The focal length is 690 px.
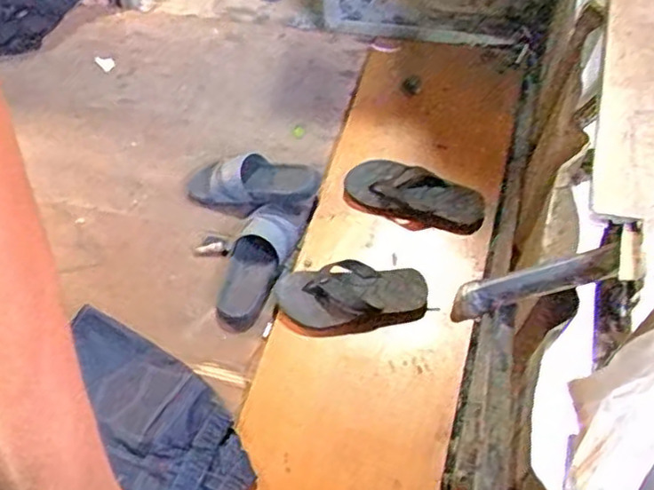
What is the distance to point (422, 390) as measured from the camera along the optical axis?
1.256 meters

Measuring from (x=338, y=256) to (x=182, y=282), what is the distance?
32.6 centimetres

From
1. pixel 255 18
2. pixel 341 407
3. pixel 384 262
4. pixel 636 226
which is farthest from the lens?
pixel 255 18

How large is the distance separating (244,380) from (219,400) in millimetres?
61

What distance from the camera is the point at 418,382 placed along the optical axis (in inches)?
49.74

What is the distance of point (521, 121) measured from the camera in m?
1.520

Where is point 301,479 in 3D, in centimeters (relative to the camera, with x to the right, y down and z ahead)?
(-4.3, 40.2, 118.5)

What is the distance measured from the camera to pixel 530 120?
1.480 m

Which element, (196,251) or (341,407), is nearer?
(341,407)

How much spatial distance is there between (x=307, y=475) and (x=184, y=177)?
0.729 metres

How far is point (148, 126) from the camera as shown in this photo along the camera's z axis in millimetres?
1726

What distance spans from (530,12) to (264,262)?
1.029 m

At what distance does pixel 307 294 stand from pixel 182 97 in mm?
693

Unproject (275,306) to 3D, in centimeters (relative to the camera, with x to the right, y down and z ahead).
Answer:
(-9.9, 12.0, 134.6)

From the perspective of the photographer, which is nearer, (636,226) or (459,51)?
(636,226)

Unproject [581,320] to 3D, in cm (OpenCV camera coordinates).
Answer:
(34.0, 10.1, 92.5)

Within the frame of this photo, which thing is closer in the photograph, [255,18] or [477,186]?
[477,186]

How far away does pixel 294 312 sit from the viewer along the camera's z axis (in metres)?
1.336

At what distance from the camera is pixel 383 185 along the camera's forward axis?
1.446 m

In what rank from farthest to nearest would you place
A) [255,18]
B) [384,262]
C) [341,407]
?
[255,18]
[384,262]
[341,407]

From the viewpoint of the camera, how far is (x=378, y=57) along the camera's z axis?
1710mm

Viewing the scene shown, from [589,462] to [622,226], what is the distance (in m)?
0.336

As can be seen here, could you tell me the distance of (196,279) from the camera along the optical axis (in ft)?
4.687
